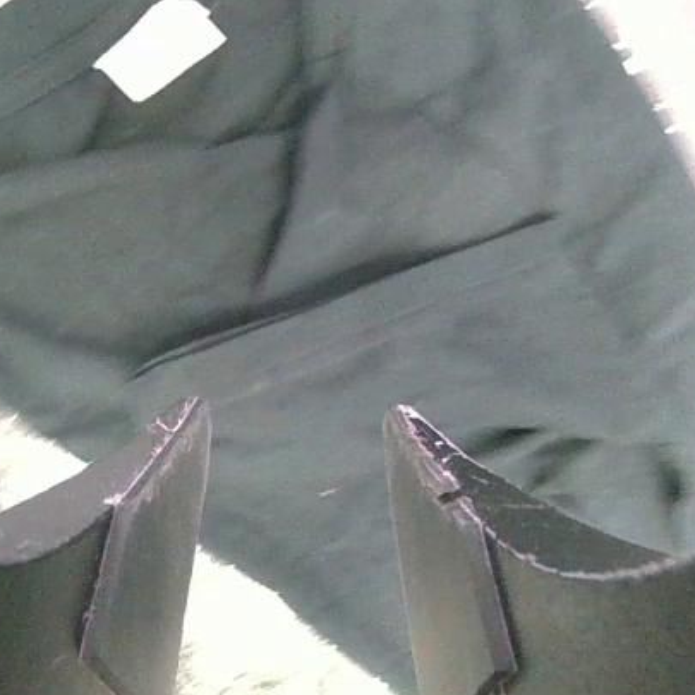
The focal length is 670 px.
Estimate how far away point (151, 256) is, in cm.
24.5
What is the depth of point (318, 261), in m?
0.261
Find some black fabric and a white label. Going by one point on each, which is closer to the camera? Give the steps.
Black fabric: at (414, 194), depth ≈ 26.4 cm
White label: at (174, 36), depth ≈ 22.7 cm
Compare the depths: 22.7 < 26.4
Closer: white label
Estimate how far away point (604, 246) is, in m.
0.291
